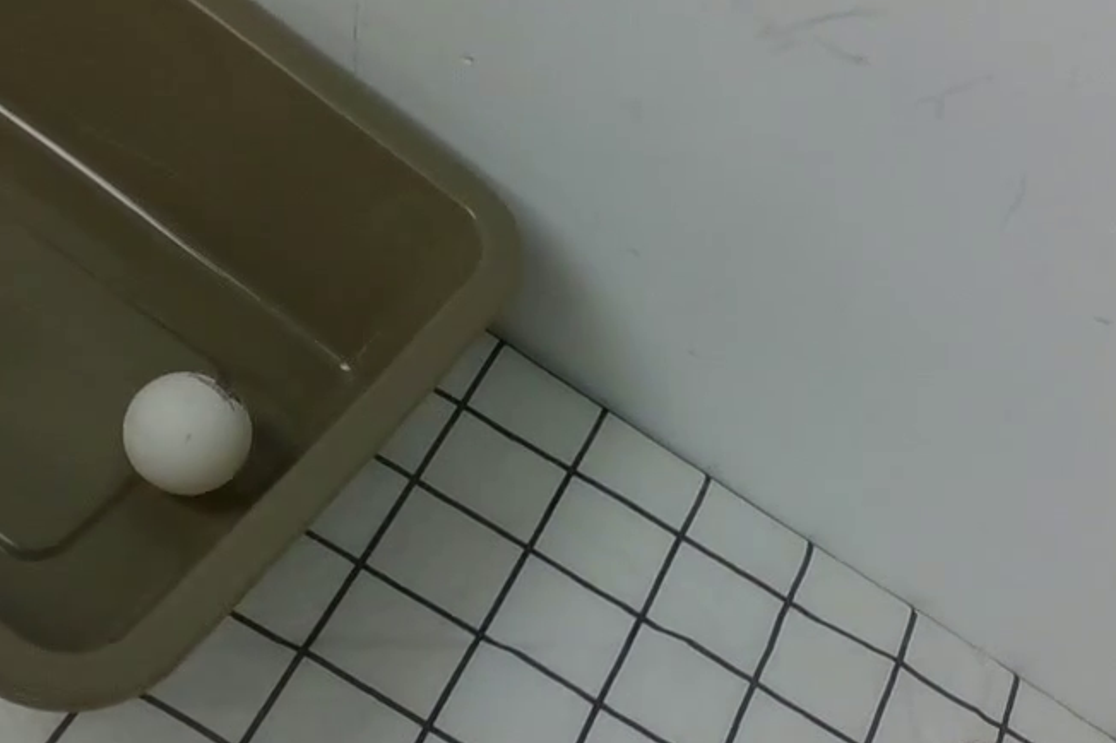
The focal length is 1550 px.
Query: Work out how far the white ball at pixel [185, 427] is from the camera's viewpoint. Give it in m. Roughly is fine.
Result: 0.49 m.
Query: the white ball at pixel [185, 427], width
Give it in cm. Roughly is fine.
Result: 4 cm.
